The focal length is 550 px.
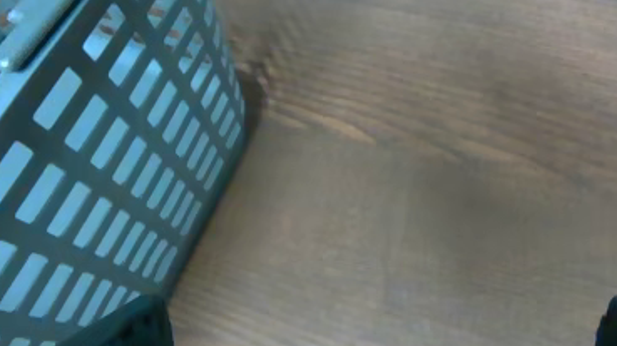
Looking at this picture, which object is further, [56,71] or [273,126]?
[273,126]

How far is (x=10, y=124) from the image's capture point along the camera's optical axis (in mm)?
201

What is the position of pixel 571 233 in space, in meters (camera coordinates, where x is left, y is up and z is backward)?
(-0.205, -0.048, -0.405)

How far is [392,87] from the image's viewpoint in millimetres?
486

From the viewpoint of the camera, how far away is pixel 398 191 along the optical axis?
0.446 metres

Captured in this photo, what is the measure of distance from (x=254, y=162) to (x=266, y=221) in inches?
2.17

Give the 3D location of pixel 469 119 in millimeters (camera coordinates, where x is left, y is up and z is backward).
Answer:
(-140, 46, -458)

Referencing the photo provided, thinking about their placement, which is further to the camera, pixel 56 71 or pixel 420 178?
pixel 420 178

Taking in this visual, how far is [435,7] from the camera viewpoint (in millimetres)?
511

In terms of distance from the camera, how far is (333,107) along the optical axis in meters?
0.488

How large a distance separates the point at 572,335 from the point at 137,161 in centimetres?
31.5

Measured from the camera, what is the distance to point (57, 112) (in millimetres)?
241

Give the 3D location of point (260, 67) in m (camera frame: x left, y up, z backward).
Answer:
(0.045, 0.100, -0.521)

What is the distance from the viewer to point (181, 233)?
0.409 m

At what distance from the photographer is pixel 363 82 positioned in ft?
1.617

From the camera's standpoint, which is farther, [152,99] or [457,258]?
[457,258]

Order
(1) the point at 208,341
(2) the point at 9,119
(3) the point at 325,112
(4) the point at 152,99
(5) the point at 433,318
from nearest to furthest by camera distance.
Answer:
(2) the point at 9,119 < (4) the point at 152,99 < (5) the point at 433,318 < (1) the point at 208,341 < (3) the point at 325,112

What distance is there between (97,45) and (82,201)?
7.5cm

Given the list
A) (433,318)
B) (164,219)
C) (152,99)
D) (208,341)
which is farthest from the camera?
(208,341)

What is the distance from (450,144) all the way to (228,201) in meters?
0.194

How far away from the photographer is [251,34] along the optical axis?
538mm

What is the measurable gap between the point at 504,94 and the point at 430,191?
113 millimetres

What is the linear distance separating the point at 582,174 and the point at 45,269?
1.236 ft
